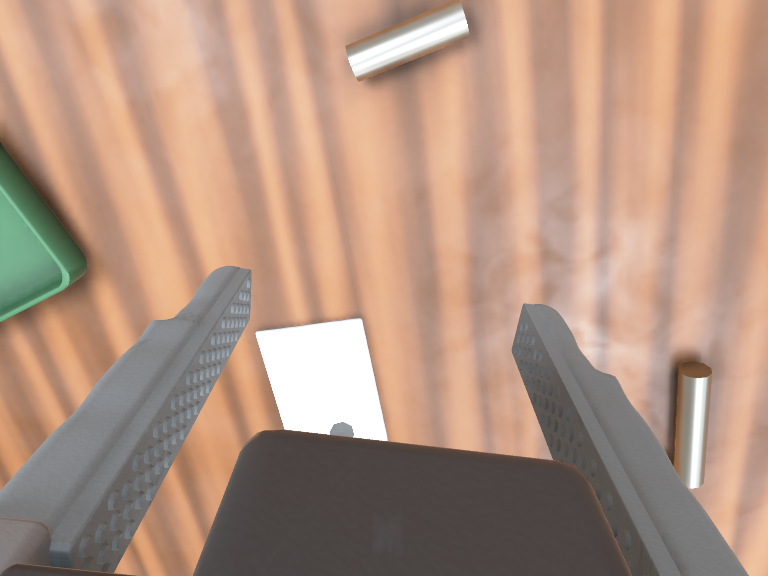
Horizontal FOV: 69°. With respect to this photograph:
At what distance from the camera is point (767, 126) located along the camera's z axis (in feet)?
0.815

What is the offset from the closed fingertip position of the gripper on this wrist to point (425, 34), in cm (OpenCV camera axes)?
(1.7, -11.0, 5.8)

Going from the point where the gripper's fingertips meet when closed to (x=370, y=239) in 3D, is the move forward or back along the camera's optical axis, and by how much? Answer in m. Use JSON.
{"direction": "forward", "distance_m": 0.113}

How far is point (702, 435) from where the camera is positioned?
0.301m

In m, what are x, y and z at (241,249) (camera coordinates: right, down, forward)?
(-0.074, -0.020, 0.288)

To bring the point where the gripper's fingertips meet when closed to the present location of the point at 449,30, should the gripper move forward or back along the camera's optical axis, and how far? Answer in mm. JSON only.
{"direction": "forward", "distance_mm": 57}

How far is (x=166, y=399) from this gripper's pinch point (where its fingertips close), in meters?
0.078

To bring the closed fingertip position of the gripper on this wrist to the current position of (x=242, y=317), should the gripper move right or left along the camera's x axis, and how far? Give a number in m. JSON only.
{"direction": "left", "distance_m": 0.040}

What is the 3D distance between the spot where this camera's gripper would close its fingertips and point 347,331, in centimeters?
13.5

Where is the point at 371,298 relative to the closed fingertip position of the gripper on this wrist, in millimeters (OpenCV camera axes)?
(-7, -1, 127)

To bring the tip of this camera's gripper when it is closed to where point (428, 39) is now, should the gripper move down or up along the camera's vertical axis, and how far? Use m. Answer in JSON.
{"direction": "up", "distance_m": 0.109}

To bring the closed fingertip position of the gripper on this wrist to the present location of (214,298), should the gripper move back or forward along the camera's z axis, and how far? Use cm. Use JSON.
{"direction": "back", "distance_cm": 2.6}

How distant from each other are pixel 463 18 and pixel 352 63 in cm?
4.8

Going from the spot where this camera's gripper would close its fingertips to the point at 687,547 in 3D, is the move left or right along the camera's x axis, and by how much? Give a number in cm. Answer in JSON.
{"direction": "right", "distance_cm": 4.6}

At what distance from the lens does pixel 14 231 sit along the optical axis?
0.287m

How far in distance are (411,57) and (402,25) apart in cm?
1.3

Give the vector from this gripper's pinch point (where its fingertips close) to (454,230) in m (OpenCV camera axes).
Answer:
(0.035, -0.036, 0.108)

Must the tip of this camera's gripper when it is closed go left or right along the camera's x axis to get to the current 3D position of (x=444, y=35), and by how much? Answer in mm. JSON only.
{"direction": "right", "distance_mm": 24}

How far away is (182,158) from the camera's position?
270 millimetres
